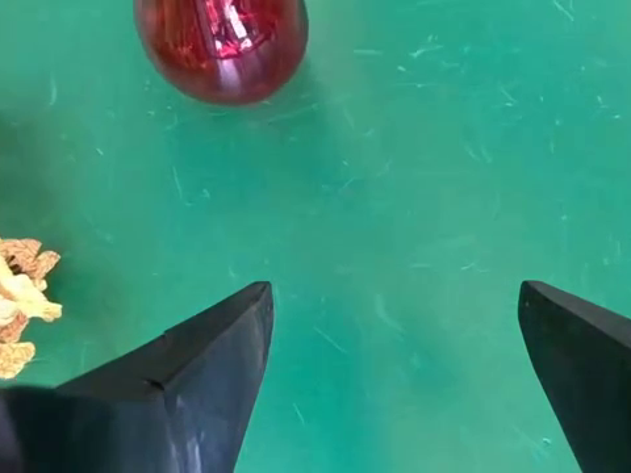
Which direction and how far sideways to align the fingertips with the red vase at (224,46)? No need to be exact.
5 centimetres left
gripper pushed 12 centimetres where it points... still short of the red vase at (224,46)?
no
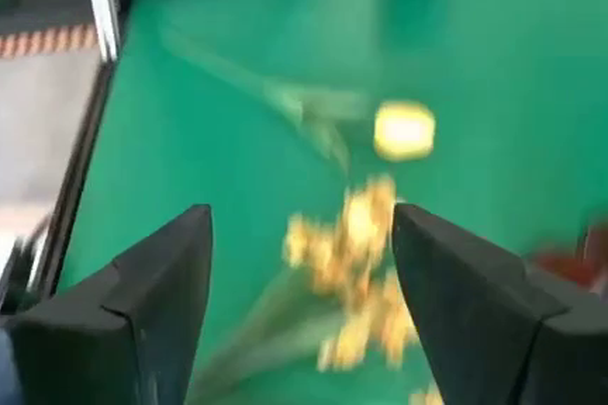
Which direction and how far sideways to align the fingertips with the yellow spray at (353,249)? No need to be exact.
6 centimetres right
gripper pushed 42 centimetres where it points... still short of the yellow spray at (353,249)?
no
